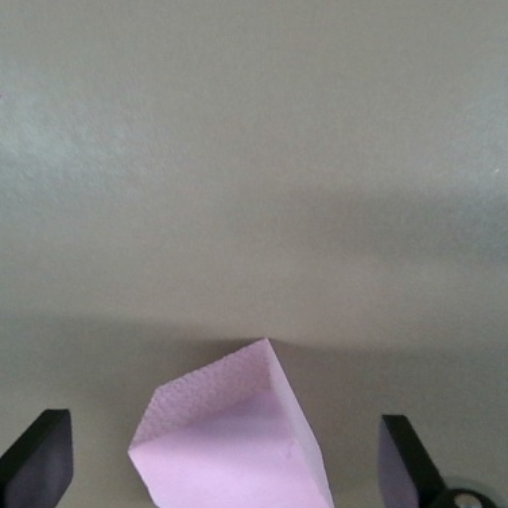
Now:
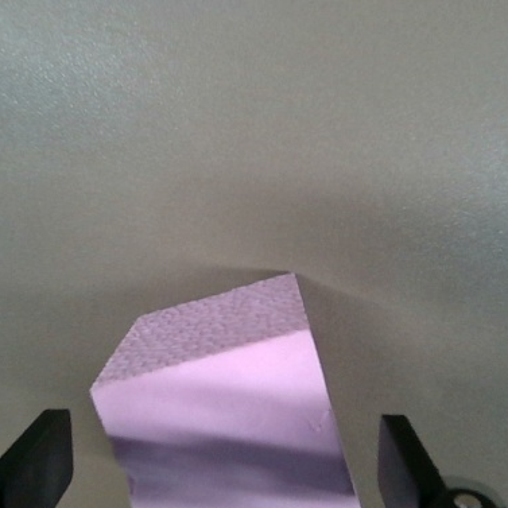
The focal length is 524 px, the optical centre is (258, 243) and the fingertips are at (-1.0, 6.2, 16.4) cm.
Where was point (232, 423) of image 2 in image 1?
[228, 461]
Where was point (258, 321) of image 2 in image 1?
[239, 384]
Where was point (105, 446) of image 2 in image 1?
[145, 493]
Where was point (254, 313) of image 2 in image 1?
[237, 377]
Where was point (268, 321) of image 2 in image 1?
[246, 383]
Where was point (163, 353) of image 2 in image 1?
[175, 417]
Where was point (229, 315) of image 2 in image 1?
[220, 381]
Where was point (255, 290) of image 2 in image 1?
[239, 356]
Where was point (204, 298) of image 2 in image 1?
[202, 367]
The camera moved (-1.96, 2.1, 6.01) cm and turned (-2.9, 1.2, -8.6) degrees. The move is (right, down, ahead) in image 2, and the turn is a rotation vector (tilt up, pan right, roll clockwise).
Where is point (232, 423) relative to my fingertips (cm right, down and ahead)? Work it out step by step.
In image 1: (228, 461)
Lens distortion: small
Corrected for the turn = (228, 461) rotated by (2.9, -1.2, 8.6) degrees = (188, 423)
Disparity in x = 188 - 232 = -44 px
Pixels from centre = 188 - 258 = -70 px
Depth = (focal length * move right - pixels from centre * move ahead) / disparity = (524 * (-1.96) - (-70) * 6.01) / (-44) = (-1027.04 - (-420.7)) / (-44) = -606.34 / (-44) = 13.8 cm
Right of the camera = (x - centre x) * depth / focal length = (232 - 258) * 13.8 / 524 = -0.7 cm
Down from the camera = (y - centre y) * depth / focal length = (423 - 243) * 13.8 / 524 = 4.7 cm
Offset = (right, down, depth) - fingertips = (-0.7, 4.7, 13.8) - (-1.0, 6.2, 16.4) = (0.3, -1.5, -2.6) cm
Between the fingers? maybe
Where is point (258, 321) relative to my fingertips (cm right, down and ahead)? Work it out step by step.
In image 1: (239, 384)
Lens distortion: small
Corrected for the turn = (239, 384) rotated by (2.9, -1.2, 8.6) degrees = (210, 351)
Disparity in x = 210 - 258 = -48 px
Pixels from centre = 210 - 258 = -48 px
Depth = (focal length * move right - pixels from centre * move ahead) / disparity = (524 * (-1.96) - (-48) * 6.01) / (-48) = (-1027.04 - (-288.48)) / (-48) = -738.56 / (-48) = 15.4 cm
Right of the camera = (x - centre x) * depth / focal length = (258 - 258) * 15.4 / 524 = 0.0 cm
Down from the camera = (y - centre y) * depth / focal length = (321 - 243) * 15.4 / 524 = 2.3 cm
Offset = (right, down, depth) - fingertips = (0.0, 2.3, 15.4) - (-1.0, 6.2, 16.4) = (1.0, -3.9, -1.0) cm
Between the fingers? no
